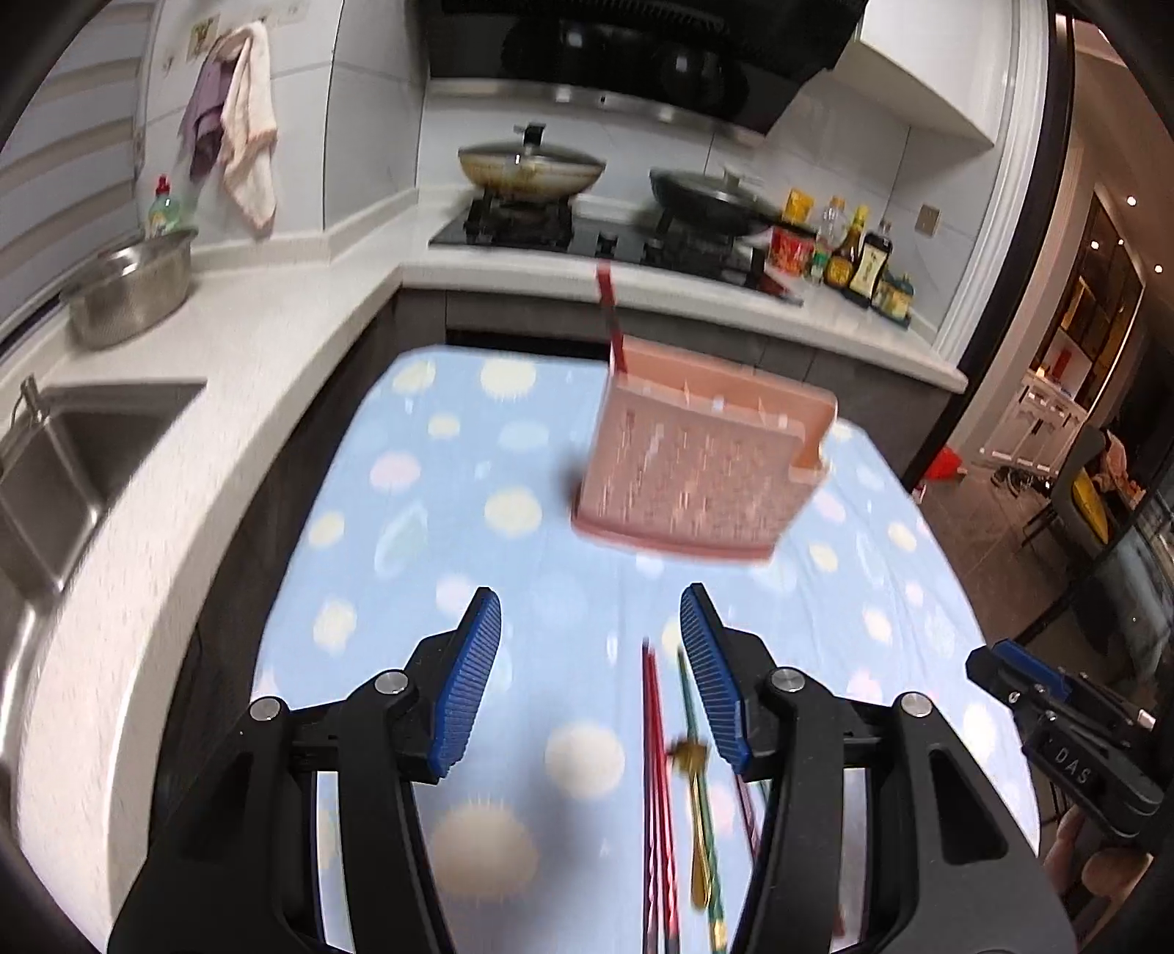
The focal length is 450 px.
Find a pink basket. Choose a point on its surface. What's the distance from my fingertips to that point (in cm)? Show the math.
Where the fingertips would meet: at (587, 593), depth ≈ 13.1 cm
Pink basket: at (706, 459), depth ≈ 30.1 cm
Forward = object depth − fingertip depth = 30.1 − 13.1 = 17.0 cm
Right of the fingertips ≈ 8.1 cm
Down from the fingertips ≈ -4.6 cm
Total distance = √(forward² + right² + down²) = √(17.0² + 8.1² + (-4.6)²) = 19.4 cm
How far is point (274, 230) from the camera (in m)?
0.548
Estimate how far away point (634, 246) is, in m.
0.883
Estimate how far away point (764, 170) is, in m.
1.024
